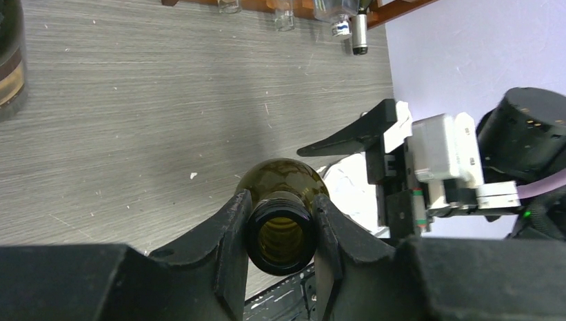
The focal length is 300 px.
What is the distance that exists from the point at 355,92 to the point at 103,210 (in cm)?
48.4

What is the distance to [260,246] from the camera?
0.111 metres

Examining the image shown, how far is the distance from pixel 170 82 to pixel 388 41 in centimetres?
55.2

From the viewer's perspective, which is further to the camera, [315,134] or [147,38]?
[315,134]

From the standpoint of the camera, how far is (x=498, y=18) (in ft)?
1.829

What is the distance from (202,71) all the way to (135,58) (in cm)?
8.1

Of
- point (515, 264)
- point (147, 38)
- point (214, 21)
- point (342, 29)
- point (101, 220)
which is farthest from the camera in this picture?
point (342, 29)

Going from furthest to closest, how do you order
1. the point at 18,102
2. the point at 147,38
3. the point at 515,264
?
the point at 147,38, the point at 18,102, the point at 515,264

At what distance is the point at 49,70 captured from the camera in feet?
0.954

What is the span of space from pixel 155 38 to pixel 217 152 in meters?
0.157

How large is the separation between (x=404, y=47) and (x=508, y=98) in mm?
520

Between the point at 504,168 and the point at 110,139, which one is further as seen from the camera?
the point at 110,139

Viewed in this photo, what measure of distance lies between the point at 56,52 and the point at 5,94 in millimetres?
125

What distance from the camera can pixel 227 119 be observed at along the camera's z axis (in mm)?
414

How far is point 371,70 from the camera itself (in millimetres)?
642

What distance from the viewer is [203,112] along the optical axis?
1.285 ft

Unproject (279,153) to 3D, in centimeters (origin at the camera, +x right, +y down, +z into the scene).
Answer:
(-0.5, -1.1, 47.2)

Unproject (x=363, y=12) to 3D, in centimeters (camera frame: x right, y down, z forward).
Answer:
(14.9, -27.4, 55.1)

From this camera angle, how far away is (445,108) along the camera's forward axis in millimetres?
655

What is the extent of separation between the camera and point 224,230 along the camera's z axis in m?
0.095

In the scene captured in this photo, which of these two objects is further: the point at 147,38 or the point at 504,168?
the point at 147,38

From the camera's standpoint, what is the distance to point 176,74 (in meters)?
0.371

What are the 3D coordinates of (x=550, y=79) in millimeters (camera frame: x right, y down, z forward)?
(473, -144, 521)
